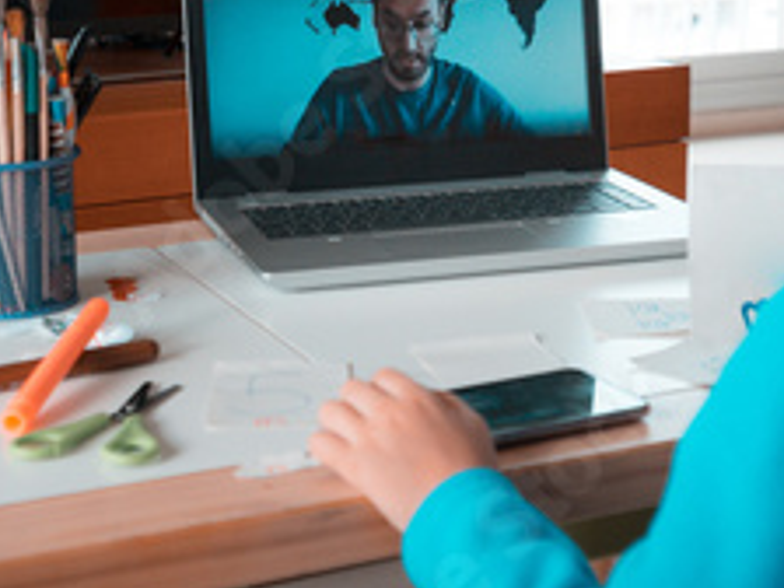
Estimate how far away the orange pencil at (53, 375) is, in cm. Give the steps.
Edges: (101, 297), (6, 437)
Real span across the line of sight ≈ 10.0 cm
Span in the image = √((101 - 6)² + (437 - 297)²) = 169 px
Focal length ≈ 1570 px
Distance from the camera = focal length × real span / span in the image = 1570 × 10.0 / 169 = 92.9 cm
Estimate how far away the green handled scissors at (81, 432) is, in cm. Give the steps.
Edges: (19, 458), (182, 387)
Real span across the line of sight ≈ 9.8 cm
Span in the image = √((182 - 19)² + (458 - 387)²) = 178 px
Distance from the camera = focal length × real span / span in the image = 1570 × 9.8 / 178 = 86.4 cm
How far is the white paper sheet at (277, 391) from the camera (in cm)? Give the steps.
Edges: (208, 394), (336, 394)
Real span across the line of sight ≈ 7.7 cm
Span in the image = 336 - 208 = 128 px
Distance from the camera = focal length × real span / span in the image = 1570 × 7.7 / 128 = 94.4 cm
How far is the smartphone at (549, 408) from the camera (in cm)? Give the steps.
Edges: (451, 391), (647, 409)
Real span across the line of sight ≈ 11.4 cm
Span in the image = √((647 - 451)² + (409 - 391)²) = 197 px
Distance from the camera = focal length × real span / span in the image = 1570 × 11.4 / 197 = 90.9 cm
